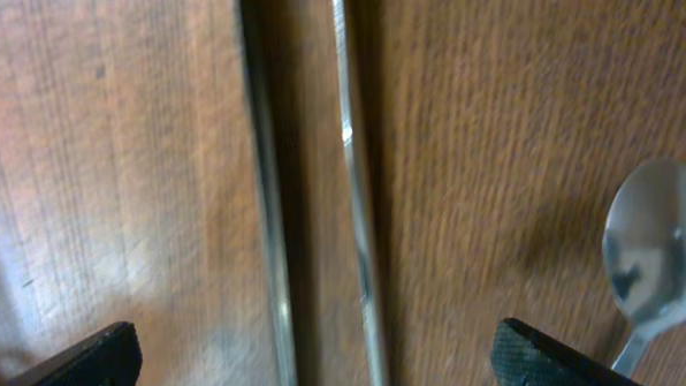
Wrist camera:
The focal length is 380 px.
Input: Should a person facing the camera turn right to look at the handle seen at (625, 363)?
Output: no
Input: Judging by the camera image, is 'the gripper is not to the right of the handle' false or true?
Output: true
